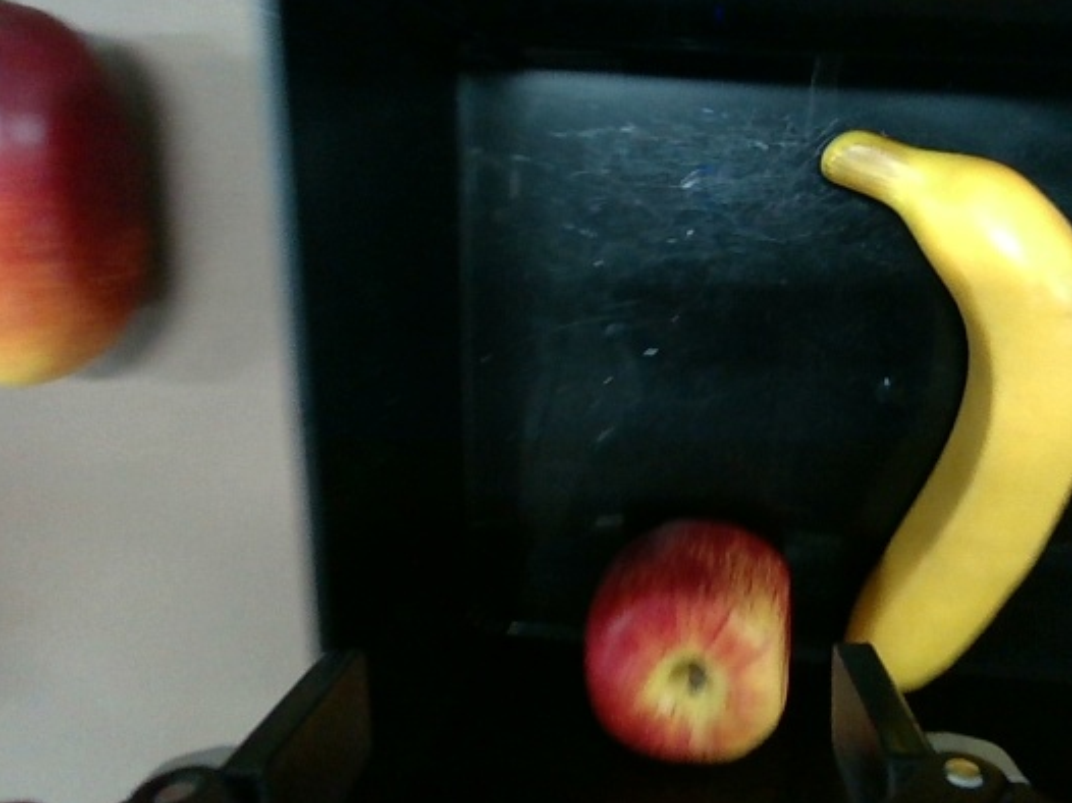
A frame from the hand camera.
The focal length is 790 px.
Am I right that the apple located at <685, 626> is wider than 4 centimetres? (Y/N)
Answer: Y
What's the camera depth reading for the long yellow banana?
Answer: 22.6 centimetres
